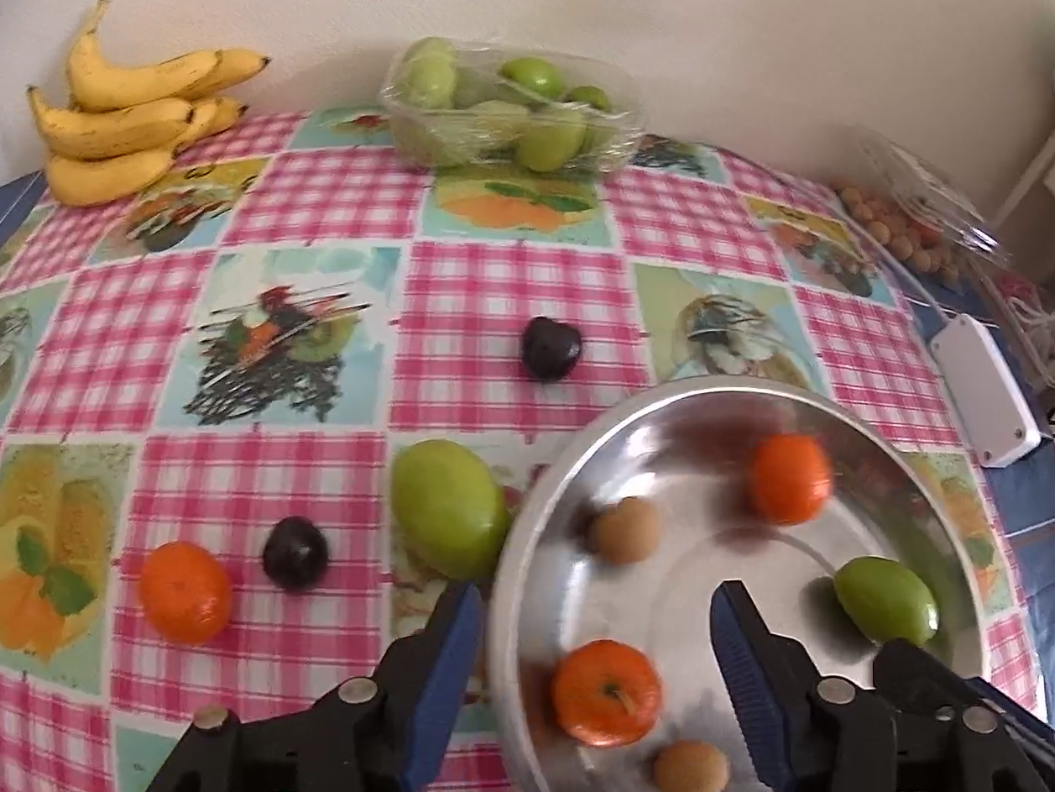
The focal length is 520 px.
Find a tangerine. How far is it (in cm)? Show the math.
Pixel: (792, 472)
Edge pixels: (790, 433), (790, 524)
Span in the image = 524 - 433 = 91 px
True span ≈ 4.0 cm
Distance from the camera = focal length · true span / span in the image = 520 · 4.0 / 91 = 22.9 cm
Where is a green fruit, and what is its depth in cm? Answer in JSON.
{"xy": [880, 594], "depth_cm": 19.4}
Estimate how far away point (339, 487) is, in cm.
18.8
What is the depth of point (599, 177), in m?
0.337
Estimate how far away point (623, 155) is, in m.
0.311
